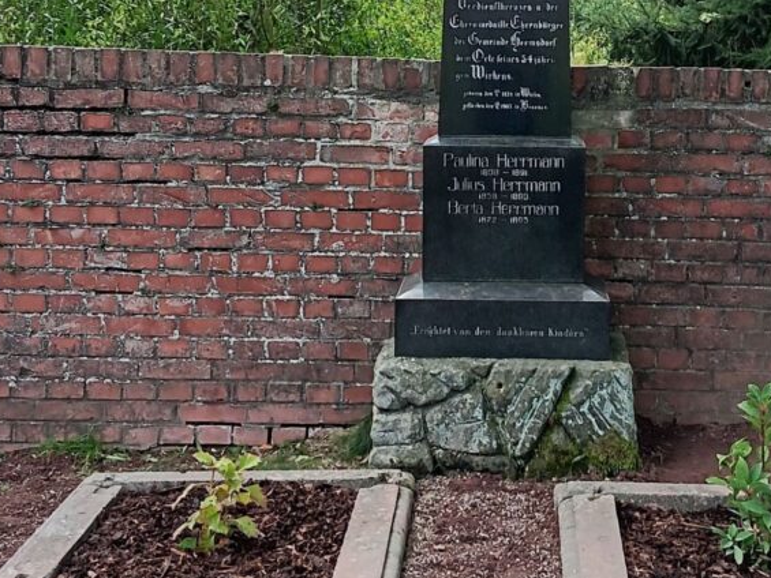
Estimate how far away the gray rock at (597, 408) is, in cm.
403.1
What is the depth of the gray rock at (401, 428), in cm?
403.9
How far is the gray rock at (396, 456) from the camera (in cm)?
402.0
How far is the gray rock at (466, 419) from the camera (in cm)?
402.7
